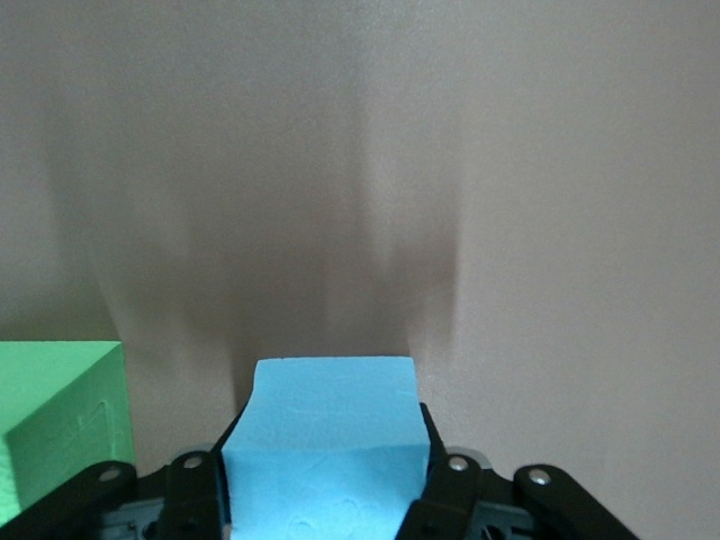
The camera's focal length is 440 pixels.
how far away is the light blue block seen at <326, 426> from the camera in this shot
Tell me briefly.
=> 123 mm.
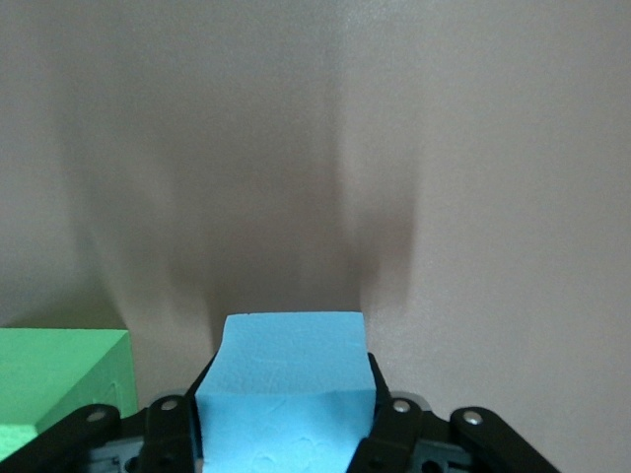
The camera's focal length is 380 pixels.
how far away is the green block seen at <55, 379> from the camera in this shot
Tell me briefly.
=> 133 mm.
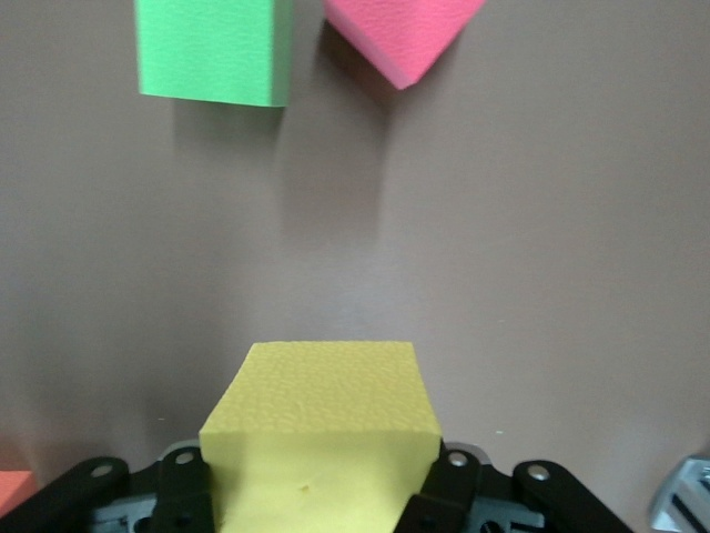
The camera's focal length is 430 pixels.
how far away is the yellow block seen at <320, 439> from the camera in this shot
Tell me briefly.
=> 106 mm.
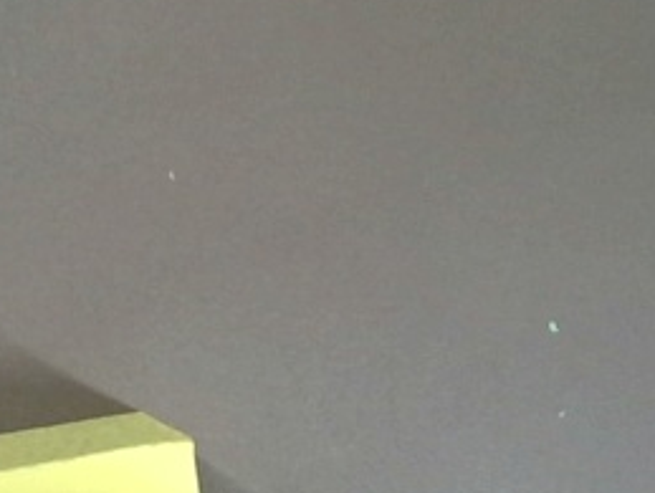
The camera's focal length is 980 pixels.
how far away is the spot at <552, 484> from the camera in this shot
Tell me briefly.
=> 248 mm.
